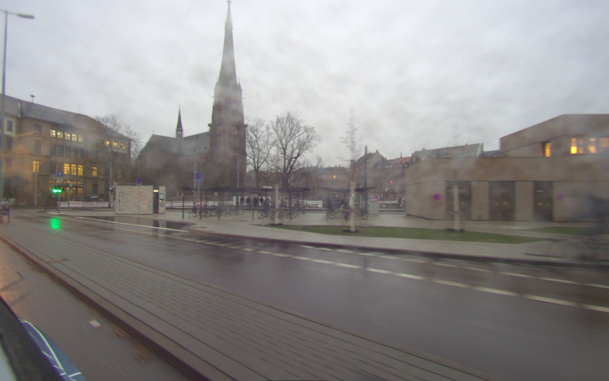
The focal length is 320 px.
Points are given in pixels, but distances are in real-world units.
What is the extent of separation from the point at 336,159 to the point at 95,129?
7351 cm

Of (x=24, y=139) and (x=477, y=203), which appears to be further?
(x=24, y=139)

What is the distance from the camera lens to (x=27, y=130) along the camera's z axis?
7237 centimetres

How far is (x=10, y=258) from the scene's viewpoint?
7.81m

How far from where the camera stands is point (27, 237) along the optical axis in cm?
1114

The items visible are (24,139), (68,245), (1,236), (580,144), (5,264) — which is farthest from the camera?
(24,139)

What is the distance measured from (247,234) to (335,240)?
4.03 m

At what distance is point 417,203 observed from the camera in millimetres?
27622

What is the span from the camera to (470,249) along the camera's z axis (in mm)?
9456

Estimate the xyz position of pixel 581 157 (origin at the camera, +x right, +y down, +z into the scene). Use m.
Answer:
(19.84, -2.15, 22.30)

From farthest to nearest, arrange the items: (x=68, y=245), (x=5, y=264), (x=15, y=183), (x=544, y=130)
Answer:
1. (x=15, y=183)
2. (x=544, y=130)
3. (x=68, y=245)
4. (x=5, y=264)

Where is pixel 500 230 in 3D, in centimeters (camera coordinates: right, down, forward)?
(1139, 224, 1799)

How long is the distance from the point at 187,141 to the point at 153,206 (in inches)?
564

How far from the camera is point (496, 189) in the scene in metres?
23.2

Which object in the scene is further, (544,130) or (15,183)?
(15,183)

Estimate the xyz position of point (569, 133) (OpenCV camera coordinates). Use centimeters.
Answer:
(1912, -384, 2239)

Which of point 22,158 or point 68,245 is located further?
point 22,158

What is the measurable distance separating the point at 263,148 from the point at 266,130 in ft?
13.9

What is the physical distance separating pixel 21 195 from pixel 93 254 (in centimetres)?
7787

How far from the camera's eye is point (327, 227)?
20929 millimetres

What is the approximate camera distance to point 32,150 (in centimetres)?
7315

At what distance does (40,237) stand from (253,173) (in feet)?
203

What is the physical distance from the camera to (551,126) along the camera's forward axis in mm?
23882
